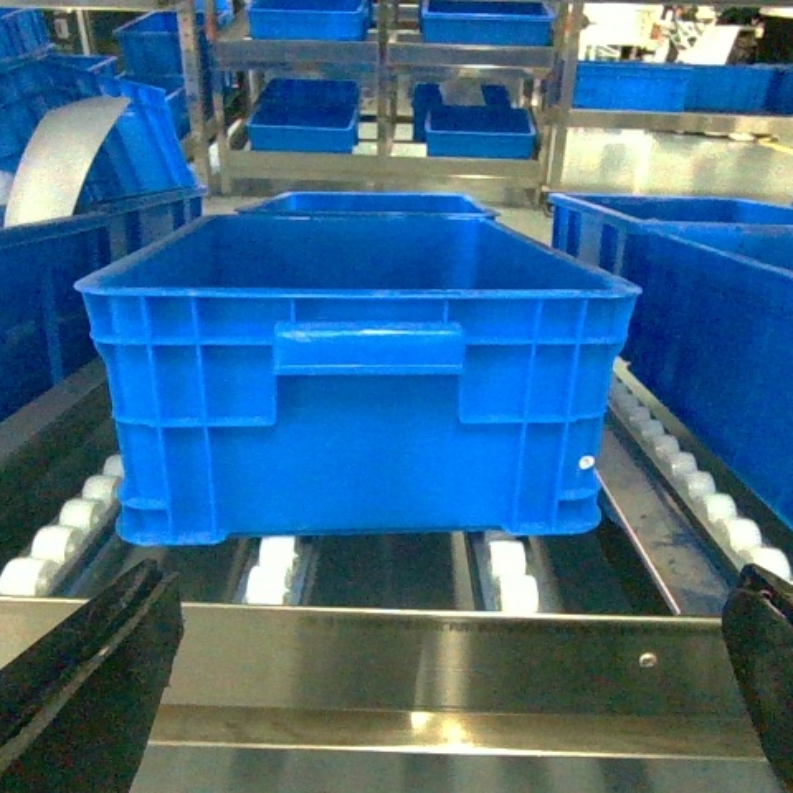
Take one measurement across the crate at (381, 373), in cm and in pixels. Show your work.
Actual size ≈ 28.5 cm
Endpoints: (109, 382), (609, 367)
Size in pixels = √((609 - 109)² + (382 - 367)²) = 500 px
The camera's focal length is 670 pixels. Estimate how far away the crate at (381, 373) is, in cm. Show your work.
Distance = focal length · actual size / size in pixels = 670 · 28.5 / 500 = 38.2 cm
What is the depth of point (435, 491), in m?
0.414
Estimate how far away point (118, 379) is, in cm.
37.0
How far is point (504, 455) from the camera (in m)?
0.405
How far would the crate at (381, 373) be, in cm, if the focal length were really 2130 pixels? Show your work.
Distance = focal length · actual size / size in pixels = 2130 · 28.5 / 500 = 121.4 cm
